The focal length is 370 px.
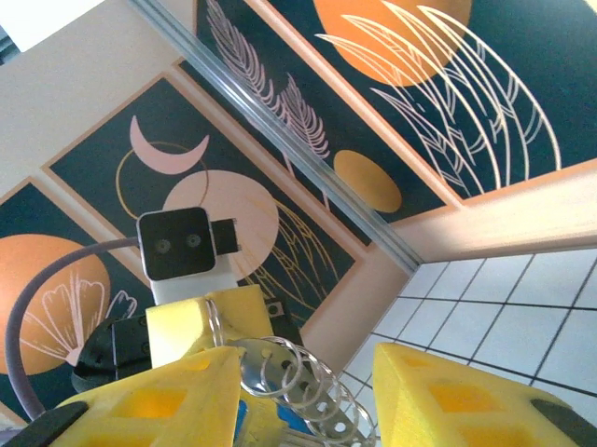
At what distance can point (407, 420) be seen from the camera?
6.6 centimetres

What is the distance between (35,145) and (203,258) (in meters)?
0.710

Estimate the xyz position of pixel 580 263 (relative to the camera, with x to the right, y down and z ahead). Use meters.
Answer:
(0.368, 0.047, 0.476)

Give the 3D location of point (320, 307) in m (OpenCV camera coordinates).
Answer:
(0.050, 0.182, 0.835)

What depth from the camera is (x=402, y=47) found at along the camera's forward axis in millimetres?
484

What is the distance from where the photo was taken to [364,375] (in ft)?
2.257

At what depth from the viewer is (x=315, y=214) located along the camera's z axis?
0.869m

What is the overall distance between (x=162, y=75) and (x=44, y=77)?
0.760ft

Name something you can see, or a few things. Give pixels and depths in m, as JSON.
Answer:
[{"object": "keys", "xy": [267, 369], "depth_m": 0.130}]

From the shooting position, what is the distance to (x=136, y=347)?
19.4cm

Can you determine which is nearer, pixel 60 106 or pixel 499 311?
pixel 499 311

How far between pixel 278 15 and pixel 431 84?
27.9 centimetres

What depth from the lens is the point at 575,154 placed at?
431 mm

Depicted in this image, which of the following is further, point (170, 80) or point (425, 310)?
point (170, 80)

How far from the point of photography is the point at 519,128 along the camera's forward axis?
1.490ft

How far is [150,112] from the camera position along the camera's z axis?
80.2 cm

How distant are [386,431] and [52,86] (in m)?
0.916
